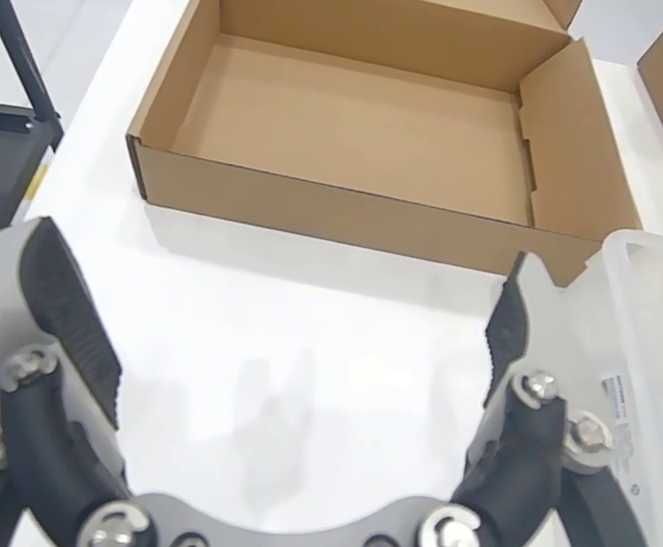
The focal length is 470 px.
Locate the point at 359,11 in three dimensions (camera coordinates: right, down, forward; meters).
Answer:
(0.025, -0.223, 0.383)

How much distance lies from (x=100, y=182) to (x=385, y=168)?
218 mm

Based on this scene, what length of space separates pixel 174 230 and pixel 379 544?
27.1 cm

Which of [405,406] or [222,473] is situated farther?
[405,406]

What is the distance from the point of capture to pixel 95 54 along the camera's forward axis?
3.746ft

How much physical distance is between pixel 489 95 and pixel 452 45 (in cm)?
6.1

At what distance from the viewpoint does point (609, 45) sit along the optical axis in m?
1.577

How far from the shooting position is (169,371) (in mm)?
266

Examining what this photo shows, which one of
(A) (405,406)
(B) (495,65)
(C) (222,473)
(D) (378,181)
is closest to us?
(C) (222,473)

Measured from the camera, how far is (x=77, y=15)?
1.191m

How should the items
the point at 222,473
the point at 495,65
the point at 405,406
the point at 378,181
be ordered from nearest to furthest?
the point at 222,473 → the point at 405,406 → the point at 378,181 → the point at 495,65

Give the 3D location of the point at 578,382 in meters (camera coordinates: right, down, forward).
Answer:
(0.046, 0.020, 0.095)

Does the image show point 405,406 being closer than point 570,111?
Yes

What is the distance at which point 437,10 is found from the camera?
1.259ft

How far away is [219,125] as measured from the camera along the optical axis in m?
0.354

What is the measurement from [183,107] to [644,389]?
33.3 centimetres

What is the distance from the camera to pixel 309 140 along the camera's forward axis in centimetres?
36.9

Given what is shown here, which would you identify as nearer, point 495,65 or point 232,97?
point 232,97

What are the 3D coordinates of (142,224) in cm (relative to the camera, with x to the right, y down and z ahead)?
(-12.8, -3.3, 30.2)

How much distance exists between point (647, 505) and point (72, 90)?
1305mm

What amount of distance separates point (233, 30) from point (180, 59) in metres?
0.118

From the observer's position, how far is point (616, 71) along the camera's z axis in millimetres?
505

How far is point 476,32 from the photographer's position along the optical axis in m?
0.399
